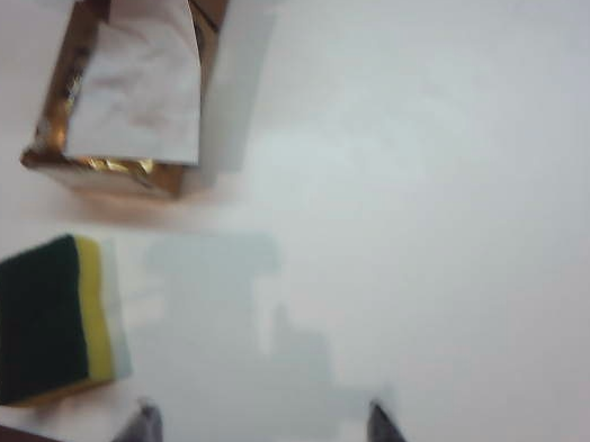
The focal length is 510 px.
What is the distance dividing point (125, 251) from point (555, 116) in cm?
30.5

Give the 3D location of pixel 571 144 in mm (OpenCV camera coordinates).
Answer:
(164, -45, 298)

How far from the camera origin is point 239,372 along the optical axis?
33.0 centimetres

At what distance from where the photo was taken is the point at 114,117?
1.128 feet

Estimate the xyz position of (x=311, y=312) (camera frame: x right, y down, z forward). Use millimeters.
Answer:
(10, 58, 324)

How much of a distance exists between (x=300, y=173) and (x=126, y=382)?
184mm

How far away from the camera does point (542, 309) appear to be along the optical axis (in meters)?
0.281

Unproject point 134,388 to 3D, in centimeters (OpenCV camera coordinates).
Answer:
(-10.7, 11.2, 35.1)

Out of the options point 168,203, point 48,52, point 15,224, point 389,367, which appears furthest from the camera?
point 48,52

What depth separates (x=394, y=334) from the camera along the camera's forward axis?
304 millimetres

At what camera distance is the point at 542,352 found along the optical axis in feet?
0.907

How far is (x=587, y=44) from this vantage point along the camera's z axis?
0.309 metres

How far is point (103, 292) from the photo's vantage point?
1.244 feet

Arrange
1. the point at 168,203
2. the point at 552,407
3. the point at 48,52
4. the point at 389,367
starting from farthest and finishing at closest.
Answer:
the point at 48,52 > the point at 168,203 > the point at 389,367 > the point at 552,407

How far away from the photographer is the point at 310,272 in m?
0.331

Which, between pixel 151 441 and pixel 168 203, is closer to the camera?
pixel 151 441

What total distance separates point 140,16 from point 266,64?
9.3 centimetres

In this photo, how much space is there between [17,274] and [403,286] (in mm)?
269

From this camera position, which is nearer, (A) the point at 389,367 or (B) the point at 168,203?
(A) the point at 389,367

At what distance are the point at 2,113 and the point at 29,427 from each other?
269mm

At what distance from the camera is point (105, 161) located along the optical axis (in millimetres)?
340

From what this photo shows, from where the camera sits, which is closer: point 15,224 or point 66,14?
point 15,224

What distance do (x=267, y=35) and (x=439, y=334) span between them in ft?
0.827
